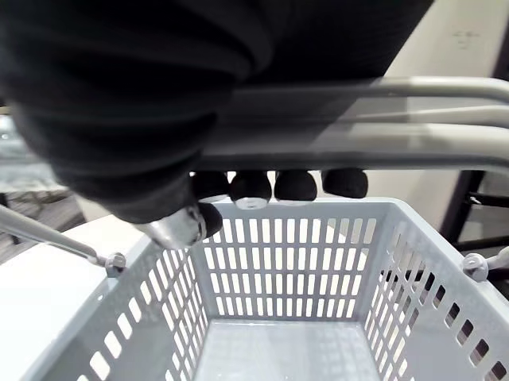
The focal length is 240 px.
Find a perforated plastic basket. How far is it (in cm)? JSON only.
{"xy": [343, 290], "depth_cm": 32.8}
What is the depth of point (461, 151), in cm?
6.7
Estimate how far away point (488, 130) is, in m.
0.06
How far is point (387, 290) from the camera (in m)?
0.26
